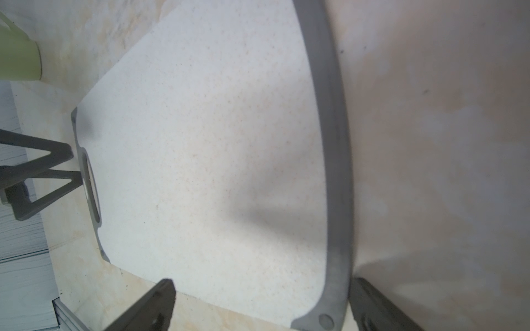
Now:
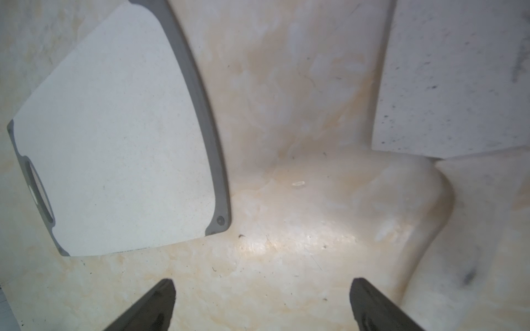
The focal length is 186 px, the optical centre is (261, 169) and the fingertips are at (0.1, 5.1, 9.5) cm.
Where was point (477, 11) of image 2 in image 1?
out of view
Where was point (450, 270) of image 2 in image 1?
out of view
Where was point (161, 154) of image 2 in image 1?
[243, 192]
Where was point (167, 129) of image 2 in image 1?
[262, 161]
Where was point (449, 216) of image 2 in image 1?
out of view
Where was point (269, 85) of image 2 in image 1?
out of view
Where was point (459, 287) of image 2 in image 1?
out of view
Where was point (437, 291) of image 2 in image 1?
out of view
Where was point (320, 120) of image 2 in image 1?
out of view
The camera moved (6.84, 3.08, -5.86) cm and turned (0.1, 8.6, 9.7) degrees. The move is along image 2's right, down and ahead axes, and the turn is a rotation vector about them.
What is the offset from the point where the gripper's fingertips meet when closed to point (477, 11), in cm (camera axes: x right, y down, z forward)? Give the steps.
Match in image 1: out of view, so can't triangulate
Estimated depth ≈ 8.8 cm
Right of the camera ≈ 10.2 cm
Down from the camera ≈ -7.0 cm
Offset = (right, down, depth) − fingertips = (10.2, -7.0, 8.8) − (0.1, 5.1, 9.5) = (10.1, -12.1, -0.7) cm
Would closing now pinch that exact spot? no
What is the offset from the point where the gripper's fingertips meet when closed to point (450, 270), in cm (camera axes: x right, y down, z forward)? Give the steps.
Match in image 1: out of view, so can't triangulate
Estimated depth ≈ 10.5 cm
Right of the camera ≈ 10.7 cm
Down from the camera ≈ 5.3 cm
Offset = (right, down, depth) − fingertips = (10.7, 5.3, 10.5) − (0.1, 5.1, 9.5) = (10.6, 0.2, 1.0) cm
Would closing now pinch that exact spot? no
